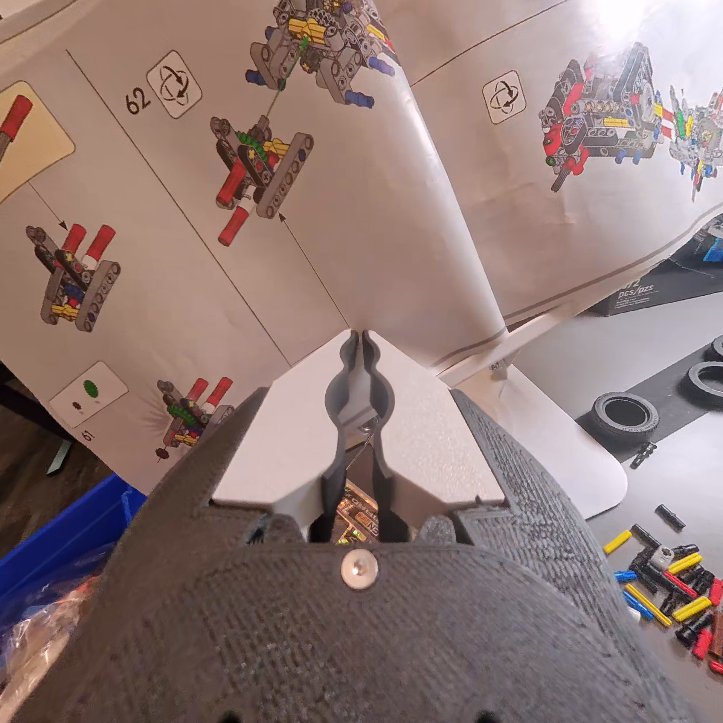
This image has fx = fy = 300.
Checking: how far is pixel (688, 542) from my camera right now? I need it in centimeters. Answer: about 20.7 cm
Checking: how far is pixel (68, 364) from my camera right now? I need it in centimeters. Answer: about 14.0 cm
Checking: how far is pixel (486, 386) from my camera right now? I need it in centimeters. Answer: about 33.3 cm
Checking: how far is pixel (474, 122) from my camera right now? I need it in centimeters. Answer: about 13.6 cm
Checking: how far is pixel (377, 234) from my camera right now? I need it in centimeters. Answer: about 13.2 cm
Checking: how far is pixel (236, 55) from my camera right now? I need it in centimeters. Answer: about 10.9 cm
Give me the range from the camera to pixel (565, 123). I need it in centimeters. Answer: about 13.9 cm
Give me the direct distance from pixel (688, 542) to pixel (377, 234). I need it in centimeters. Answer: about 29.0 cm
